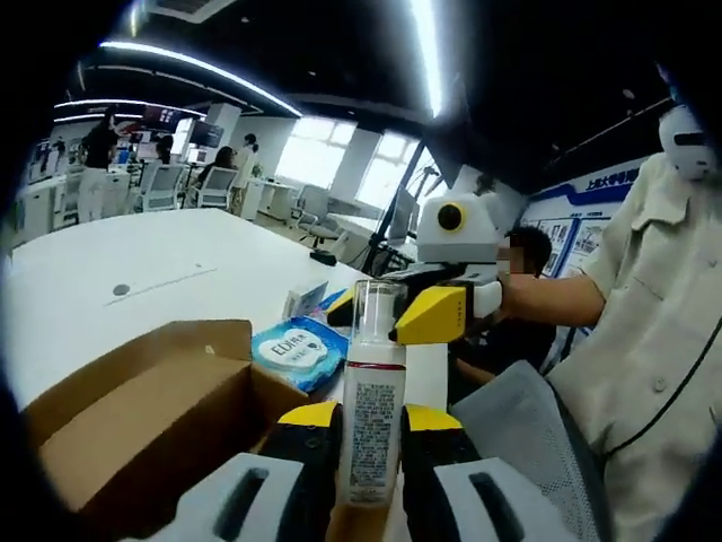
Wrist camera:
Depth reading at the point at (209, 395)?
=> 5.6in
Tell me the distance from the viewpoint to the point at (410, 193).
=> 40.1in
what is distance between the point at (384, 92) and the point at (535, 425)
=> 169.6in
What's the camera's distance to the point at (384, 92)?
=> 110.6in
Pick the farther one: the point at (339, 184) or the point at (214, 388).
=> The point at (339, 184)
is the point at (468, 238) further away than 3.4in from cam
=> Yes
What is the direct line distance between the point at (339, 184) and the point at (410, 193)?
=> 150.7in
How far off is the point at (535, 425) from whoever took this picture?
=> 8.7in
